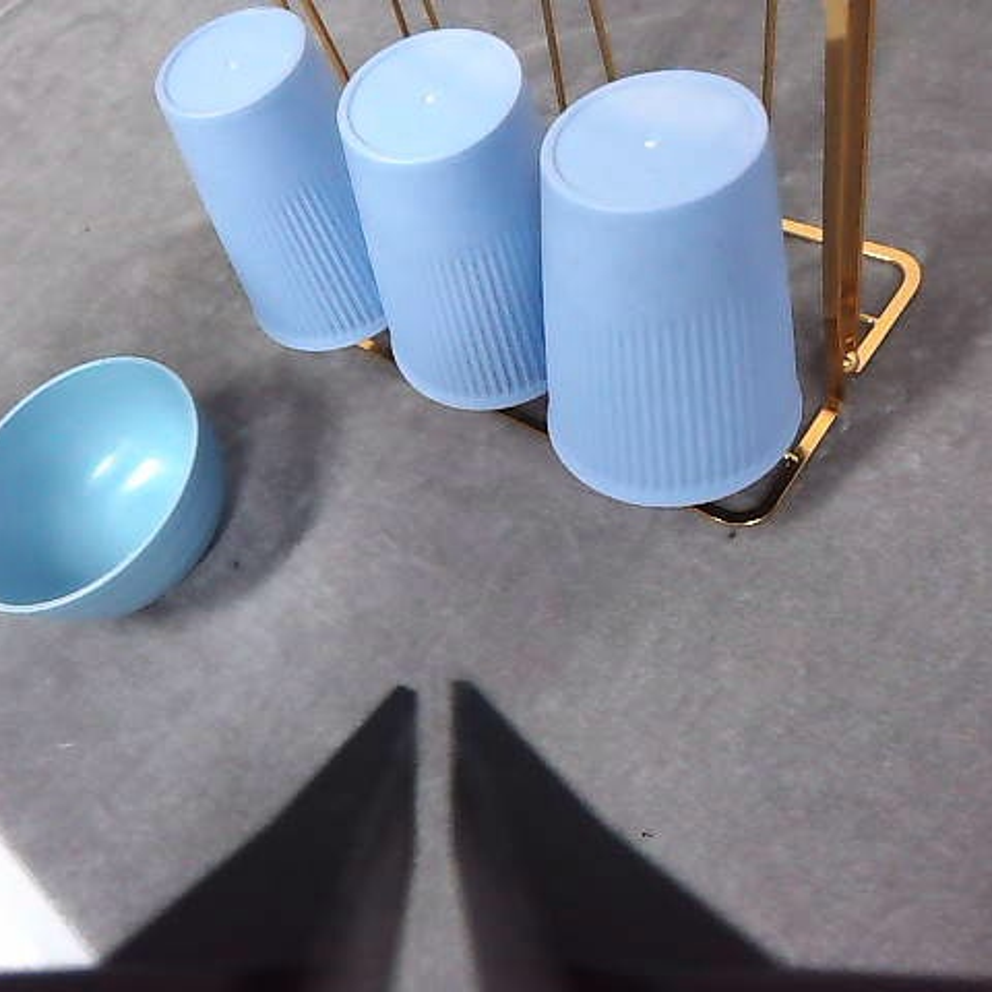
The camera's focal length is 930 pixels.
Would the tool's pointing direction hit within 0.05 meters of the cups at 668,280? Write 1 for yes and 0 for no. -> 0
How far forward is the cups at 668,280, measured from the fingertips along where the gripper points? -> 13.4 centimeters
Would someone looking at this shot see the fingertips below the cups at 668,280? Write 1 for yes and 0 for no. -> 1
